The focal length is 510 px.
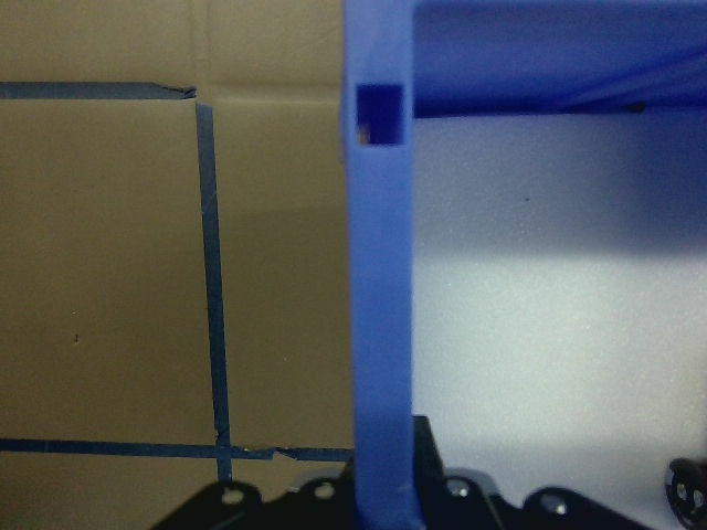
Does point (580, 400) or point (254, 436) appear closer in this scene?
point (580, 400)

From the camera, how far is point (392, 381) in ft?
0.325

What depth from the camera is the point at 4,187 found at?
32.2 centimetres

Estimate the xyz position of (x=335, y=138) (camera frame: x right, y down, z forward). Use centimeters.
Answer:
(-1.4, -7.7, 31.1)

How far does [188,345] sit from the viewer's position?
1.114 ft

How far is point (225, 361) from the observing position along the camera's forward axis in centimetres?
34.1

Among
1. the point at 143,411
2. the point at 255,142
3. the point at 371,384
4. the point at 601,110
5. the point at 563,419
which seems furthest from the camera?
the point at 143,411

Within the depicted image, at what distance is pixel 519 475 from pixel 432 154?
18.1cm

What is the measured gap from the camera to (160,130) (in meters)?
0.312

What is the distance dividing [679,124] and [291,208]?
213 millimetres

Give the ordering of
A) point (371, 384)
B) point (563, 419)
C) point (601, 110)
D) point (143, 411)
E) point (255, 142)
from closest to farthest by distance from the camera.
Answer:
point (371, 384) → point (601, 110) → point (563, 419) → point (255, 142) → point (143, 411)

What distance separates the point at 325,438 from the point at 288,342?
0.239 feet

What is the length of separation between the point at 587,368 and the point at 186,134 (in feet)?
0.875

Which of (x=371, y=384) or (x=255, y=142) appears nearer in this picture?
(x=371, y=384)

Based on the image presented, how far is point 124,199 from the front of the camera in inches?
12.66

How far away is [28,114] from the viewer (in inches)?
12.31

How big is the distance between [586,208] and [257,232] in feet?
0.623

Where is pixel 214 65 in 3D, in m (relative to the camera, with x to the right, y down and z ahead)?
(-0.085, -0.118, 0.304)

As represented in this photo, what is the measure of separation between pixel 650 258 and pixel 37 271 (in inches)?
14.36

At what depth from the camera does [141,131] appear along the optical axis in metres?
0.313

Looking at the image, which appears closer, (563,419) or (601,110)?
(601,110)

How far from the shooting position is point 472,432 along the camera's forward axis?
275 mm

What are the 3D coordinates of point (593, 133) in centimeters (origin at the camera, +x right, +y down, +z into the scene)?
(11.4, -6.3, 24.6)
